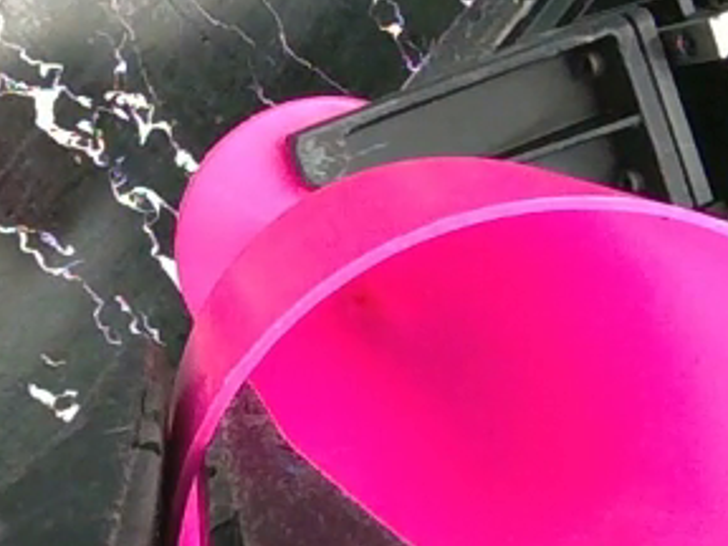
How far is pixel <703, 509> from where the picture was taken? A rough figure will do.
15cm.

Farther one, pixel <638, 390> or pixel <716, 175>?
Pixel <716, 175>.

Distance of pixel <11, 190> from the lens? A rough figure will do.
36cm.

